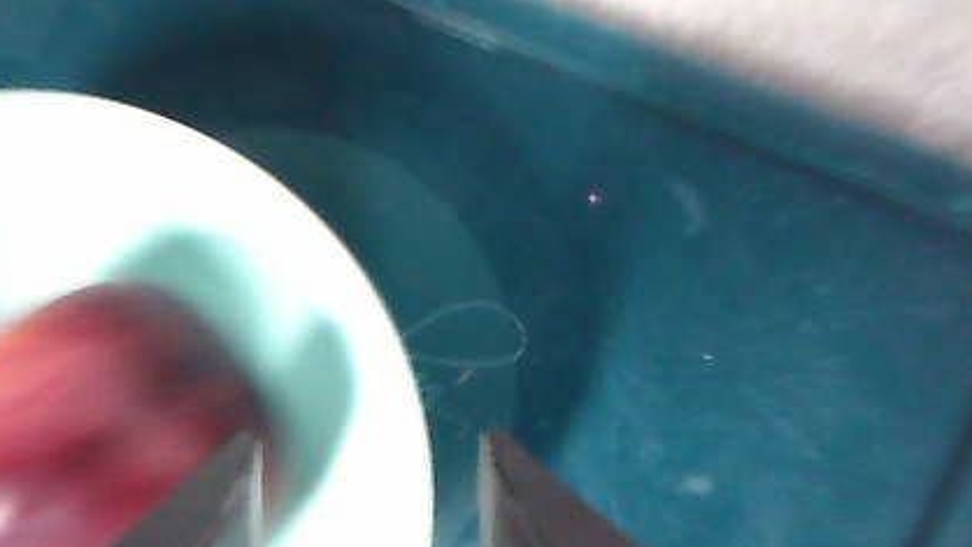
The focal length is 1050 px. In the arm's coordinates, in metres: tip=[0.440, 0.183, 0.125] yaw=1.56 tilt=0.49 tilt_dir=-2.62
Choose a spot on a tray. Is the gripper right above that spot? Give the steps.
Tray: at (717, 338)
Going straight down, the gripper lands at: (425, 431)
Error right in the picture: about 0.043 m
Error up in the picture: about 0.011 m
Picture right, in the arm's axes = (cos(yaw), sin(yaw)) = (cos(1.56), sin(1.56)) = (0.011, 1.000)
Picture up, in the arm's axes = (-sin(yaw), cos(yaw)) = (-1.000, 0.011)
Move = error right * picture right + error up * picture up = 0.043 * (0.011, 1.000) + 0.011 * (-1.000, 0.011) = (-0.011, 0.043) m
Target = tip + move = (0.440, 0.183) + (-0.011, 0.043) = (0.429, 0.226) m
Distance to move = sqrt((-0.011)^2 + 0.043^2) = 0.044 m
Lined up (within 0.02 m)? 0.044 >= 0.02, so no
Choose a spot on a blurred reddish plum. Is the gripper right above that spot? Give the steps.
Blurred reddish plum: at (59, 455)
Going straight down, the gripper lands at: (425, 431)
Error right in the picture: about -0.059 m
Error up in the picture: about -0.007 m
Picture right, in the arm's axes = (cos(yaw), sin(yaw)) = (cos(1.56), sin(1.56)) = (0.011, 1.000)
Picture up, in the arm's axes = (-sin(yaw), cos(yaw)) = (-1.000, 0.011)
Move = error right * picture right + error up * picture up = -0.059 * (0.011, 1.000) + (-0.007) * (-1.000, 0.011) = (0.006, -0.059) m
Target = tip + move = (0.440, 0.183) + (0.006, -0.059) = (0.446, 0.124) m
Distance to move = sqrt(0.006^2 + (-0.059)^2) = 0.059 m
Lined up (within 0.02 m)? 0.059 >= 0.02, so no
